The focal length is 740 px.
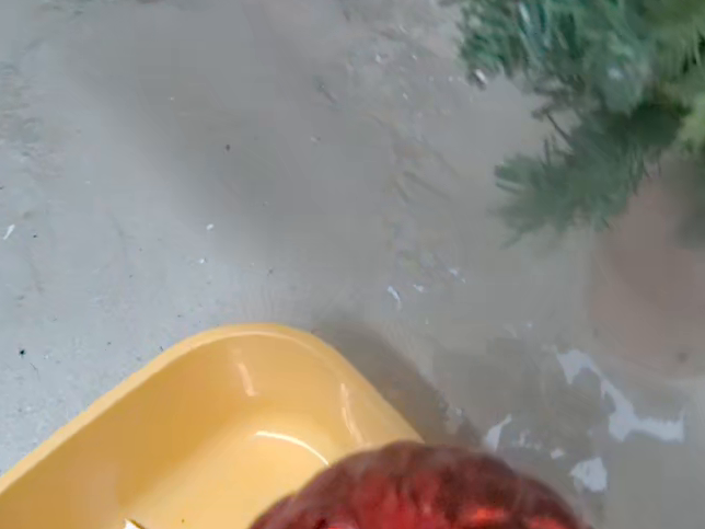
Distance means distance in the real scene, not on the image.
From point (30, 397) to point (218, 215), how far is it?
12.0 cm

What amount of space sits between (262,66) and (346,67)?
5.2 cm

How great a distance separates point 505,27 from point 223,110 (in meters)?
0.291

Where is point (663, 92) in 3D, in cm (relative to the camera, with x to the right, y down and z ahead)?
(6.2, -3.2, 14.0)

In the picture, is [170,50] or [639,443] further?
[170,50]

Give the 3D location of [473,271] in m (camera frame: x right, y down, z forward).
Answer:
(0.063, 0.003, 0.369)

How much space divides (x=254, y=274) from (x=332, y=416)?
98 millimetres

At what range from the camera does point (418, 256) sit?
1.233ft

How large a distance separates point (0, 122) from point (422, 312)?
270mm

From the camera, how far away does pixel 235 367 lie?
0.985 feet

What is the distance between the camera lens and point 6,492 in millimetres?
260

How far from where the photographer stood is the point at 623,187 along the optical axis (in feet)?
0.551

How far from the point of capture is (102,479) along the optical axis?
0.293 m

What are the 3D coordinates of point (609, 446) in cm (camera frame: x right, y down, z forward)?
(11.4, 7.4, 31.7)

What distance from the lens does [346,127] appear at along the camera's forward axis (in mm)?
427

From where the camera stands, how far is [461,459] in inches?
3.61

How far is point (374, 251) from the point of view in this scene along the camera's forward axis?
1.246 ft

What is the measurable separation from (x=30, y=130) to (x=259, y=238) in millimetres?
158

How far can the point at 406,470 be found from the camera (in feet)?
0.295
